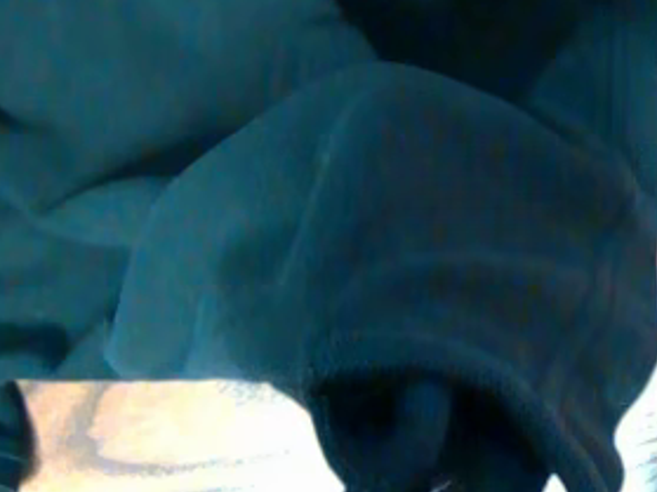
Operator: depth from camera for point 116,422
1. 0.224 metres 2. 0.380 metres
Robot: 2. 0.380 metres
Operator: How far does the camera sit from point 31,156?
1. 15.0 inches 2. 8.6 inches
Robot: 1. 15.0 inches
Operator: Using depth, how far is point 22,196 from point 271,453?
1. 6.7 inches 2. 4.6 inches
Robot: 1. 6.7 inches
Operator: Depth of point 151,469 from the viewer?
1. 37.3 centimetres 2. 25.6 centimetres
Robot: 1. 37.3 centimetres
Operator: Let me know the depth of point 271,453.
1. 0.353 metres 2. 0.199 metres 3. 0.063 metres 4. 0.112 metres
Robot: 1. 0.353 metres
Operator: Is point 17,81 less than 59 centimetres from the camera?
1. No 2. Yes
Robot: 2. Yes
